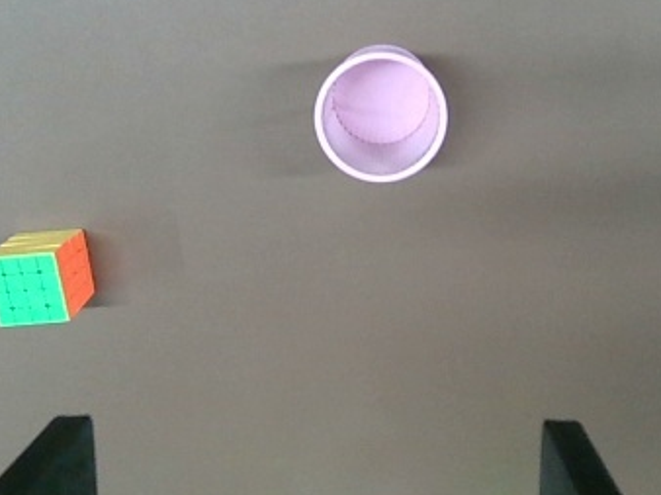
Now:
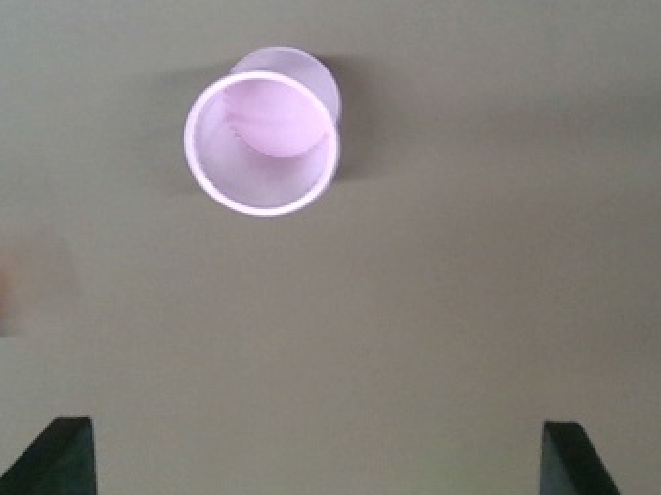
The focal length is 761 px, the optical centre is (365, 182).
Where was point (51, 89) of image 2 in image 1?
[179, 75]
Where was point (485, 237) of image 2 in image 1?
[556, 224]
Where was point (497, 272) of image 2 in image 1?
[565, 258]
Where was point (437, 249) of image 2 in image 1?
[511, 234]
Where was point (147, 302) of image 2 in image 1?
[244, 276]
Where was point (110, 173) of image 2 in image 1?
[223, 154]
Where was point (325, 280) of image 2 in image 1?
[409, 260]
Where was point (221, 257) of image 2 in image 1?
[316, 235]
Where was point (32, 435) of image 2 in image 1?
[123, 403]
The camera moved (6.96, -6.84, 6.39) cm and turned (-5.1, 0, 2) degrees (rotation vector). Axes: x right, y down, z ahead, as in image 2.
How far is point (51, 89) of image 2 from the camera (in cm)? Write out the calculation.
In image 1: (179, 75)
Lens distortion: small
Without the rotation = (179, 75) rotated by (5.1, 0, -2) degrees = (171, 12)
Parallax in x = 171 − 51 = 120 px
Pixels from centre = 171 − 365 = -194 px
Depth = (focal length × move right − pixels from centre × move ahead) ÷ parallax = (761 × 6.96 − (-194) × 6.39) ÷ 120 = (5296.56 − (-1239.66)) ÷ 120 = 6536.22 ÷ 120 = 54.5 cm
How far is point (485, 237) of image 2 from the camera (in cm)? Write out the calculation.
In image 1: (556, 224)
Lens distortion: small
Without the rotation = (556, 224) rotated by (5.1, 0, -2) degrees = (556, 150)
Parallax in y = 150 − 237 = -87 px
Pixels from centre = 150 − 182 = -32 px
Depth = (focal length × move down − pixels from centre × move ahead) ÷ parallax = (761 × (-6.84) − (-32) × 6.39) ÷ (-87) = (-5205.24 − (-204.48)) ÷ (-87) = -5000.76 ÷ (-87) = 57.5 cm
